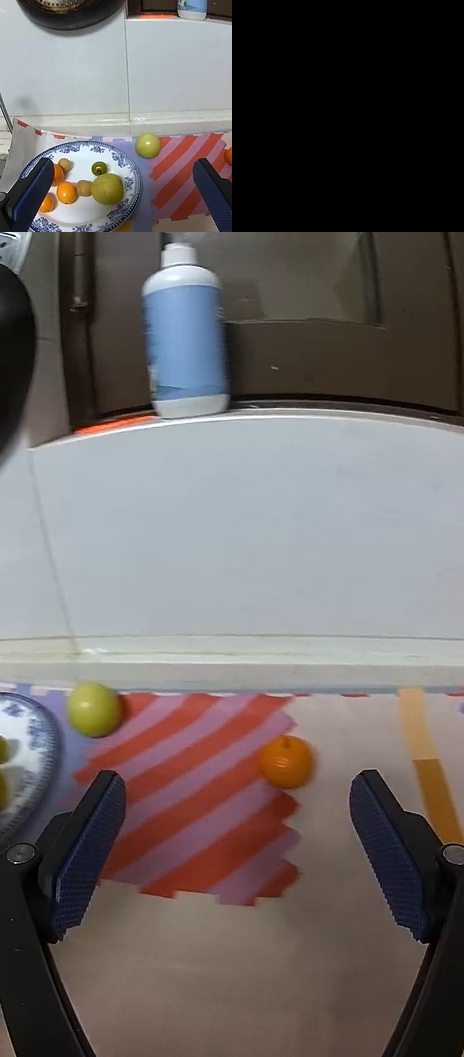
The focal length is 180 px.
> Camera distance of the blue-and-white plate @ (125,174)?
Approx. 29.7 centimeters
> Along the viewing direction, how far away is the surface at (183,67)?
Approx. 31.5 centimeters
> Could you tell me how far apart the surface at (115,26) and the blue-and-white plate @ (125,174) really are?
Approx. 25.4 centimeters
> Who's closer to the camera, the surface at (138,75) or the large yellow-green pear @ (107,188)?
The large yellow-green pear @ (107,188)
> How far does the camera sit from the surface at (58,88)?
Approx. 35.5 centimeters
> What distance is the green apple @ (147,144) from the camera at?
Approx. 32.3 centimeters
